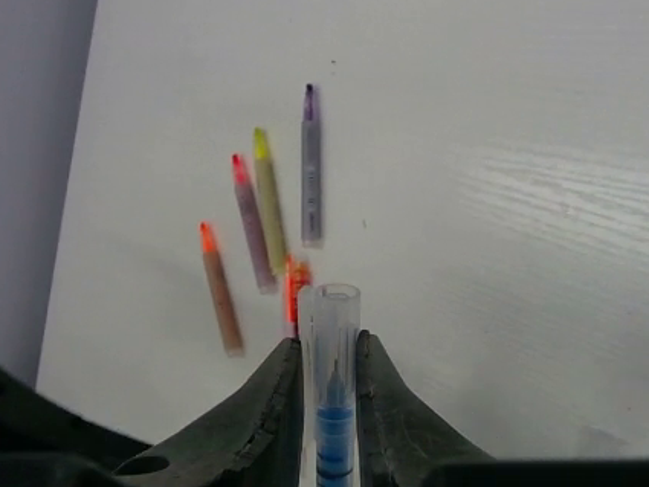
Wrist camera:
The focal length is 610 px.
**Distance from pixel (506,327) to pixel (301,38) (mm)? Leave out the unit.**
231

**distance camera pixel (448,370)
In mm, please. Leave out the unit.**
317

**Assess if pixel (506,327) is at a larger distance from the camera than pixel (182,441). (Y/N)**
Y.

